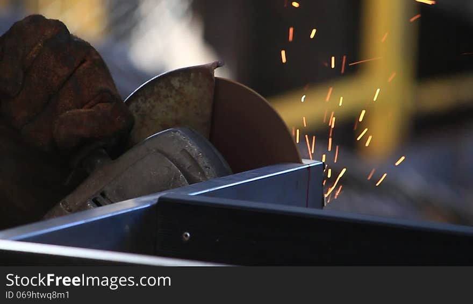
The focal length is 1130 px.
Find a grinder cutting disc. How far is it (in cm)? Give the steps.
Pixel: (214, 116)
Opposite edges: (136, 90), (298, 150)
Apparent size = sqrt((298 - 136)^2 + (150 - 90)^2) = 173 px
Real size: about 20.0 cm
Distance = focal length * real size / apparent size = 1130 * 20.0 / 173 = 130.6 cm
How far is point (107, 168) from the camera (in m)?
1.22
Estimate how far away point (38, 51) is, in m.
1.24
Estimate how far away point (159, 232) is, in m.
0.93
